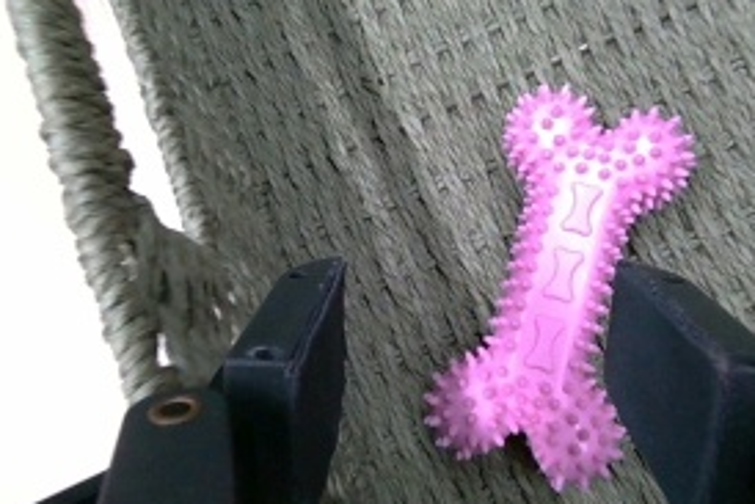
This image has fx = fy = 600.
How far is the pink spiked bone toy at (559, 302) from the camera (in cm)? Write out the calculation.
Actual span ≈ 9.1 cm
Edges: (522, 430), (610, 131)
Apparent span = sqrt((610 - 522)^2 + (430 - 131)^2) = 312 px
Depth = focal length * actual span / apparent span = 600 * 9.1 / 312 = 17.5 cm
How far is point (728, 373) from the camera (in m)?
0.070
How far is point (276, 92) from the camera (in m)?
0.221
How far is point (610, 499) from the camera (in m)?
0.188
